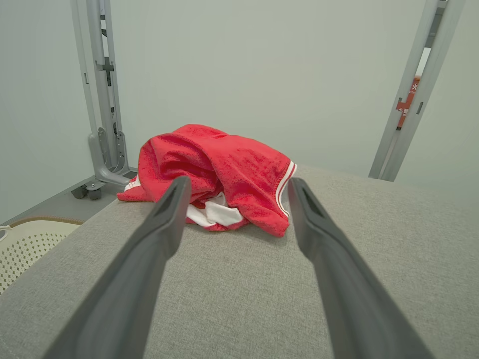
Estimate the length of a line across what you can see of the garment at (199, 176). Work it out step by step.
Actual span ~ 20.3 cm
Edges: (139, 159), (281, 199)
Apparent span = sqrt((281 - 139)**2 + (199 - 159)**2) = 148 px
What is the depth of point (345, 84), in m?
0.722
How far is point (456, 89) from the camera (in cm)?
63.6
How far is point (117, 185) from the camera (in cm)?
98.9
